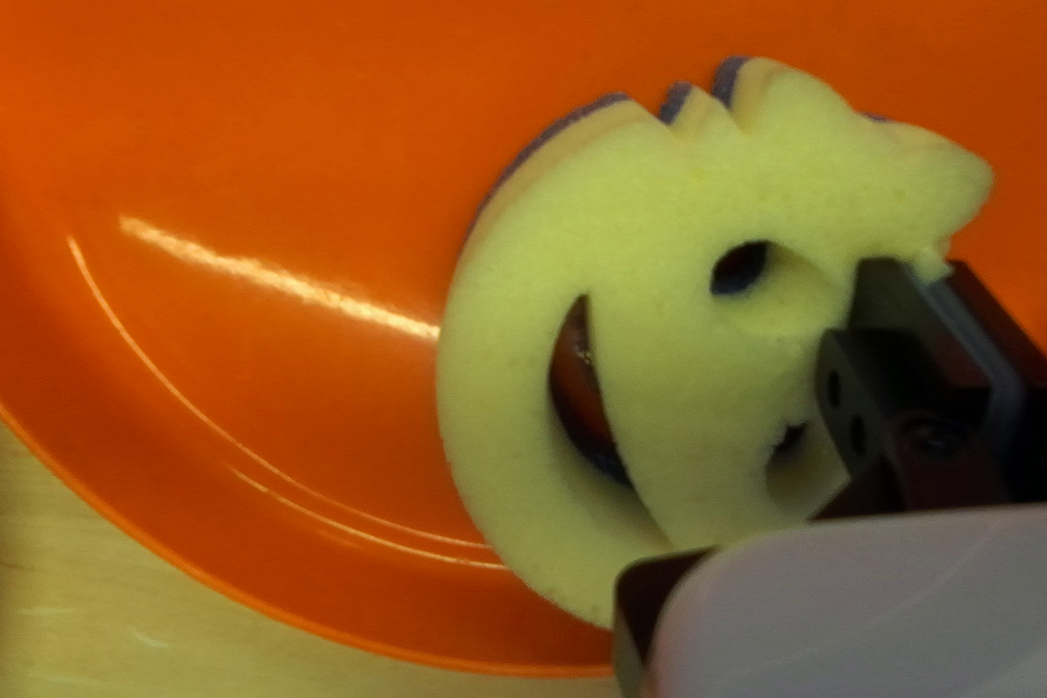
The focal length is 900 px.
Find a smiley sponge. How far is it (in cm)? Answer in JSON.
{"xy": [700, 198], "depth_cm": 14.7}
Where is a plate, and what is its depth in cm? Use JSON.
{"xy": [161, 79], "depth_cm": 17.5}
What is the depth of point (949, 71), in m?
0.174
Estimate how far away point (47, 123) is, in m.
0.177
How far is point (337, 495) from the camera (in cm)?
20.3
